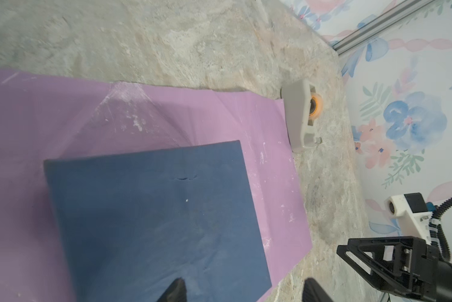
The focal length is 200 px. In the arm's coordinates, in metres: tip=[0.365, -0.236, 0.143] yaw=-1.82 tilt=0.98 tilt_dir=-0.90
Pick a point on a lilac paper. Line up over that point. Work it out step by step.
Lilac paper: pixel (30, 119)
Spot straight below the gripper: (188, 272)
Offset right in the picture: about -0.094 m
Offset up in the picture: about 0.098 m
Picture right, in the arm's axes = (cos(yaw), sin(yaw)) = (cos(-1.82), sin(-1.82)) = (-0.247, -0.969)
Picture up, in the arm's axes = (-sin(yaw), cos(yaw)) = (0.969, -0.247)
Move = offset right * picture right + offset up * picture up = -0.094 * (-0.247, -0.969) + 0.098 * (0.969, -0.247) = (0.118, 0.067) m
New position = tip + move = (0.365, -0.236) + (0.118, 0.067) = (0.483, -0.169) m
Distance to move = sqrt(0.118^2 + 0.067^2) = 0.136 m
Already lined up (within 0.02 m)? 0.136 >= 0.02, so no
